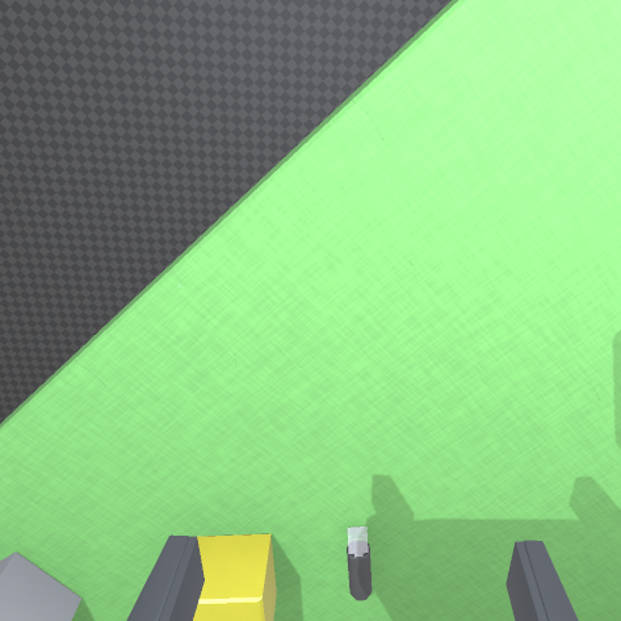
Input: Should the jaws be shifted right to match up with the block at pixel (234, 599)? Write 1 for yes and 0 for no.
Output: 0
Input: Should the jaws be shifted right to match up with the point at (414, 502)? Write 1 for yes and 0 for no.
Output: 1
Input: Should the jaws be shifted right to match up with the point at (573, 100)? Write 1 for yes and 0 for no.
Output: 1
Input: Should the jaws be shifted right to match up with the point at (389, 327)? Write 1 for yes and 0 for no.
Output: 1
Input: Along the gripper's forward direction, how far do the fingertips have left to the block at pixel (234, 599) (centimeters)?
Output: 8.5 cm.
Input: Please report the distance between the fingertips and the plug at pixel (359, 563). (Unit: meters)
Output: 0.199 m.
